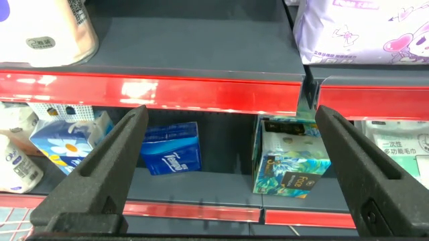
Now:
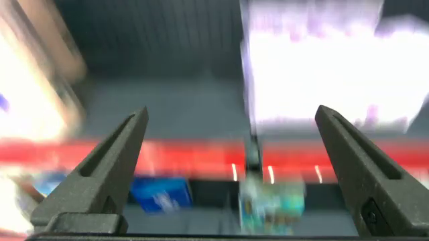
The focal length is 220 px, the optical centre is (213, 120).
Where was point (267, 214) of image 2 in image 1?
[286, 174]
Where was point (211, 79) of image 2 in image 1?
[241, 16]
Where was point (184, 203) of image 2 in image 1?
[194, 167]
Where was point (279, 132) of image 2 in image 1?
[332, 65]
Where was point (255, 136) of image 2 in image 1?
[304, 69]
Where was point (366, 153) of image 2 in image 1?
on the gripper
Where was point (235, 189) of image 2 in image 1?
[245, 154]
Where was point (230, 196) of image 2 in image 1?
[240, 160]
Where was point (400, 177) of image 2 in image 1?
on the gripper
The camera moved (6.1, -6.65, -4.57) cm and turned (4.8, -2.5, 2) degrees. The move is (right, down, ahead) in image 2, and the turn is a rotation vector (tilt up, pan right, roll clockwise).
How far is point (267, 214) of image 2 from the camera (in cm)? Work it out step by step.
Match in image 1: (286, 174)
Lens distortion: small
Without the rotation = (286, 174) rotated by (-4.8, 2.5, -2) degrees = (301, 192)
Disparity in x = 301 - 267 = 34 px
Pixels from centre = 301 - 213 = 88 px
Depth = (focal length * move right - pixels from centre * move ahead) / disparity = (220 * 6.1 - 88 * (-4.57)) / 34 = (1342 - (-402.16)) / 34 = 1744.16 / 34 = 51.3 cm
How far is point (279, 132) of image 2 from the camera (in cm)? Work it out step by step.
Match in image 1: (332, 65)
Lens distortion: small
Without the rotation = (332, 65) rotated by (-4.8, 2.5, -2) degrees = (341, 79)
Disparity in x = 341 - 279 = 62 px
Pixels from centre = 341 - 213 = 128 px
Depth = (focal length * move right - pixels from centre * move ahead) / disparity = (220 * 6.1 - 128 * (-4.57)) / 62 = (1342 - (-584.96)) / 62 = 1926.96 / 62 = 31.1 cm
